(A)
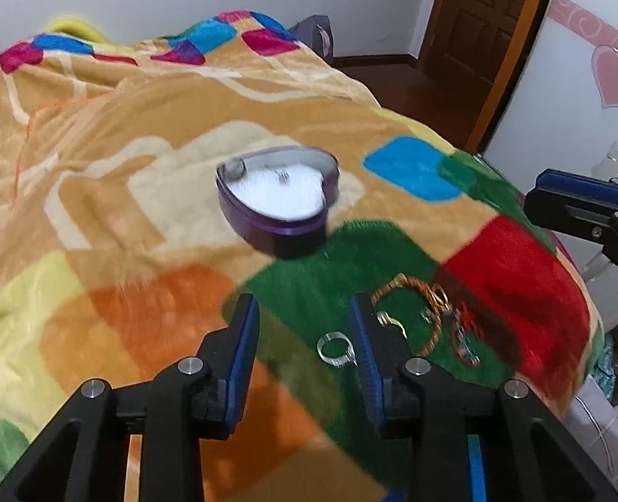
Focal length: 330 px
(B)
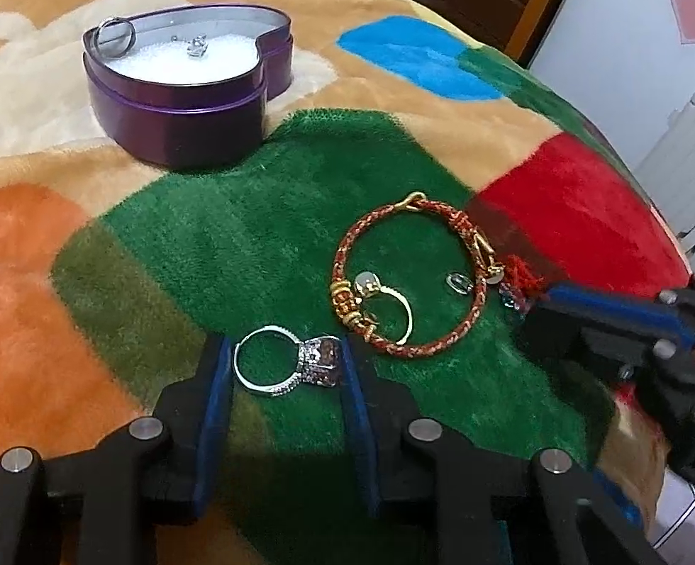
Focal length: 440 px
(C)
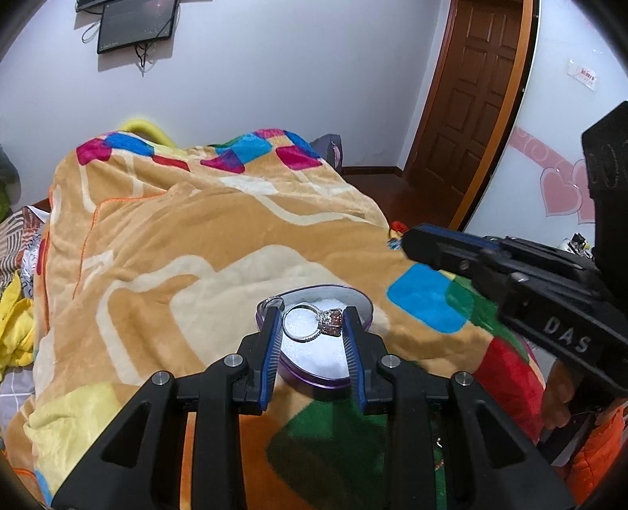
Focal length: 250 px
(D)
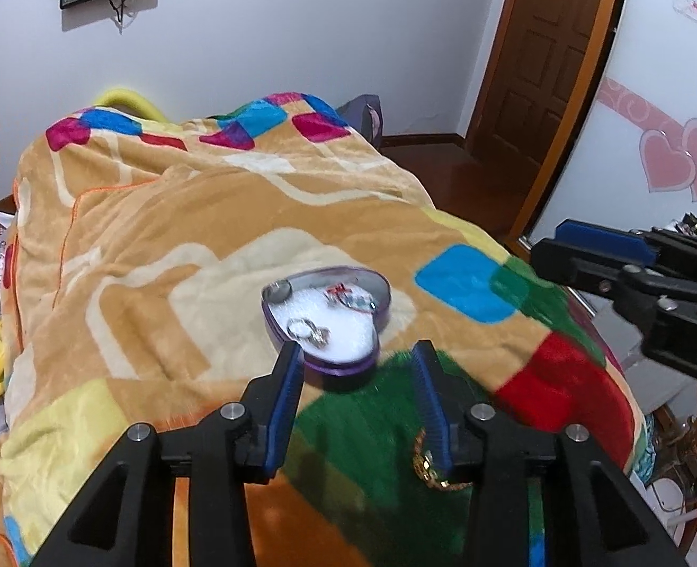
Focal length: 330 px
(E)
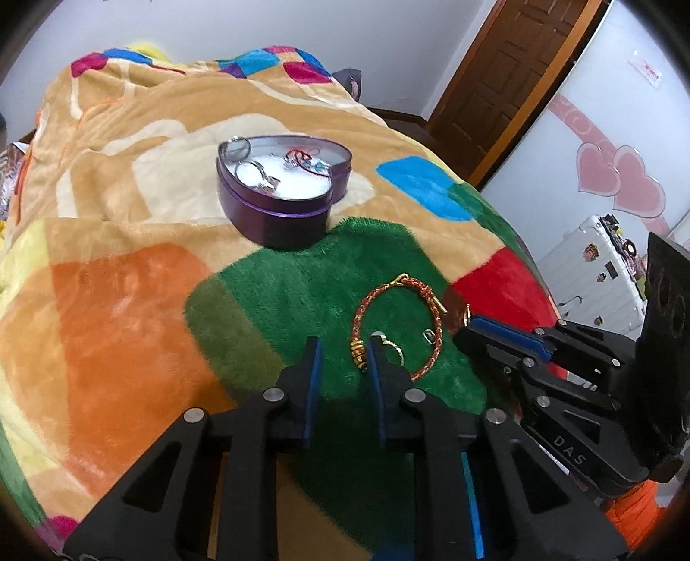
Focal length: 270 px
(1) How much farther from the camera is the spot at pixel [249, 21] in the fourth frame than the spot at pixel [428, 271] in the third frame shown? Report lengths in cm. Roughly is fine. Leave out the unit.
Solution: 68
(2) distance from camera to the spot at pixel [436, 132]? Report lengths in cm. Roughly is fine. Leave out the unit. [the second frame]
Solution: 18
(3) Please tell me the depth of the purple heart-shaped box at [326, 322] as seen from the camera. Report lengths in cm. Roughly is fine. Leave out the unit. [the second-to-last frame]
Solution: 24
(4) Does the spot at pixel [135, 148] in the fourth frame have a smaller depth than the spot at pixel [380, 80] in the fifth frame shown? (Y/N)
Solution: Y.
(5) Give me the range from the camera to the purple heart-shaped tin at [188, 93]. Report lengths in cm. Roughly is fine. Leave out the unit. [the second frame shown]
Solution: 13
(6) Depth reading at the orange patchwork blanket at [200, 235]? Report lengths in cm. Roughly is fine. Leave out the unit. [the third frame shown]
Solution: 26
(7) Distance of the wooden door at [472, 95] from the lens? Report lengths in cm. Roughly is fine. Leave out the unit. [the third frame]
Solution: 122
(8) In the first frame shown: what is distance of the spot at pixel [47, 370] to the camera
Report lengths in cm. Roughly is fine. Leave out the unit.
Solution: 13
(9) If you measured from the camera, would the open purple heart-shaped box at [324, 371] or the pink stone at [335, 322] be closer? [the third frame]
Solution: pink stone
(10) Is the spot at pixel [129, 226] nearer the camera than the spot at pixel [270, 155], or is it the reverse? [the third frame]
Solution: spot at pixel [129, 226]
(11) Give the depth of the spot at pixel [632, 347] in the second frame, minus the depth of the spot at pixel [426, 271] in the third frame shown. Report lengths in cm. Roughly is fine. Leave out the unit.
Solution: -19
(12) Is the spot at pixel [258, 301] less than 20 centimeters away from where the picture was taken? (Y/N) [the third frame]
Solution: N.
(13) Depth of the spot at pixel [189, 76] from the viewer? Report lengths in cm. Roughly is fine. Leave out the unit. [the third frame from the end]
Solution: 89
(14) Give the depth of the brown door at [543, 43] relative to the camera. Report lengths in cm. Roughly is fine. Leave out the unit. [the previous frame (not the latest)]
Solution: 119
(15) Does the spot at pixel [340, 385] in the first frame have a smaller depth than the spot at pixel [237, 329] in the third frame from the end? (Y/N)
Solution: Y.
